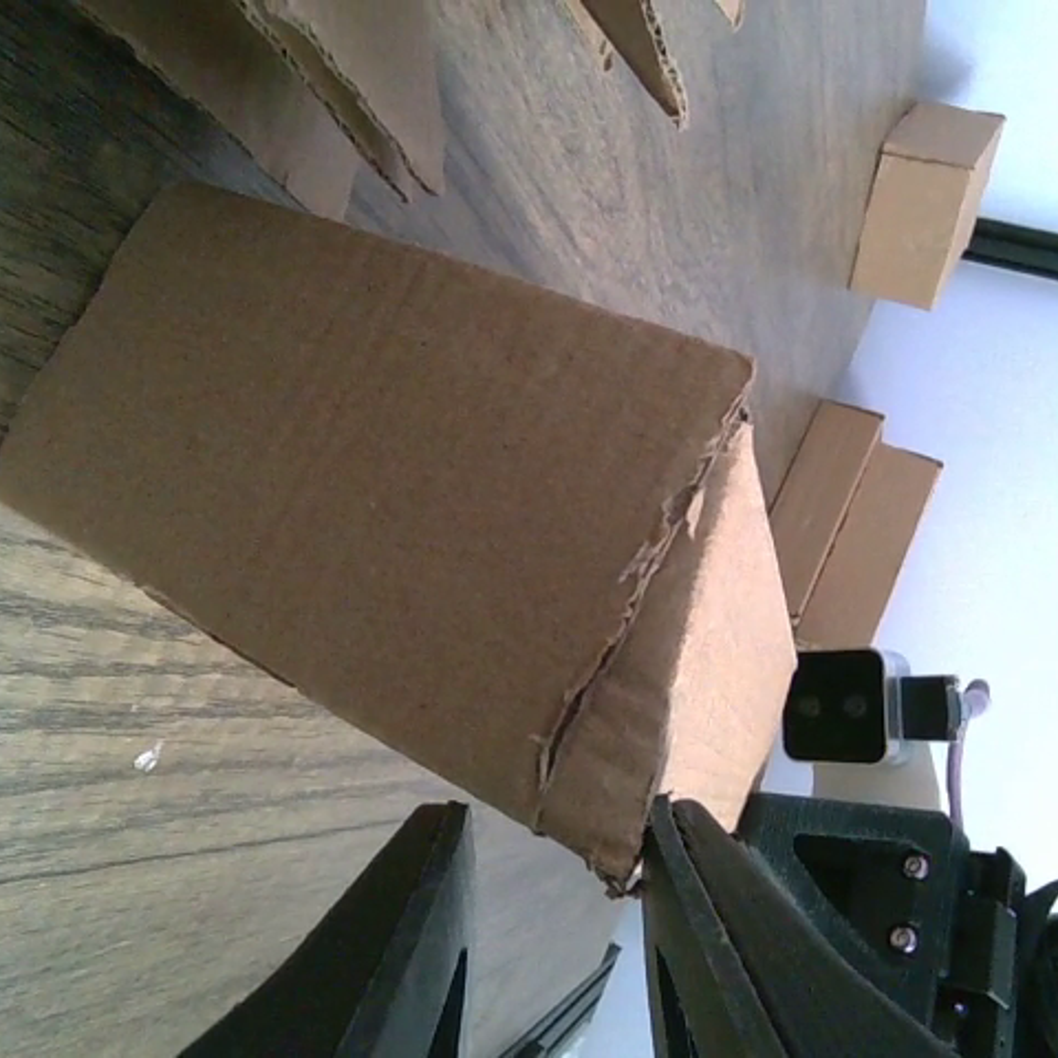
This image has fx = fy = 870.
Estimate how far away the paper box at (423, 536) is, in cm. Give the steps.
Physical size ≈ 5.5 cm
Opposite edges: (322, 702), (568, 300)
Apparent size = √((568 - 322)² + (702 - 300)²) = 471 px
Distance = focal length · physical size / apparent size = 870 · 5.5 / 471 = 10.2 cm
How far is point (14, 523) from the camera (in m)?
0.122
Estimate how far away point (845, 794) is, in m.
0.317
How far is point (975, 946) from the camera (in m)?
0.253
